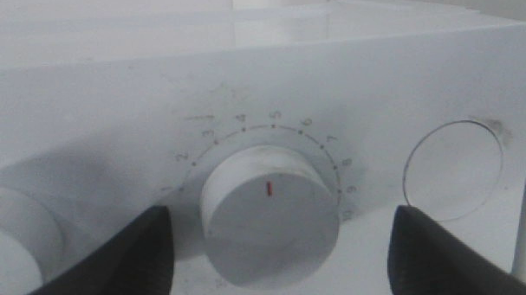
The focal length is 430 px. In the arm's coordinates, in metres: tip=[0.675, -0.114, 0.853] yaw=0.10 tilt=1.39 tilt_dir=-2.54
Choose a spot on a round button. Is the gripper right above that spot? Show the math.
Round button: at (455, 168)
Going straight down, the gripper lands at: (283, 237)
Offset right in the picture ≈ -0.014 m, ignoring height (the point only appears right of the landing spot because of the viewpoint)
Offset up in the picture ≈ -0.002 m
Picture right, in the arm's axes = (cos(yaw), sin(yaw)) = (cos(0.10), sin(0.10)) = (0.995, 0.100)
Picture up, in the arm's axes = (-sin(yaw), cos(yaw)) = (-0.100, 0.995)
Move = offset right × picture right + offset up × picture up = -0.014 × (0.995, 0.100) + (-0.002) × (-0.100, 0.995) = (-0.014, -0.003) m
Target = tip + move = (0.675, -0.114) + (-0.014, -0.003) = (0.661, -0.117) m
Distance to move = √((-0.014)² + (-0.003)²) = 0.014 m
Lined up (within 0.02 m)? 0.014 < 0.02, so yes
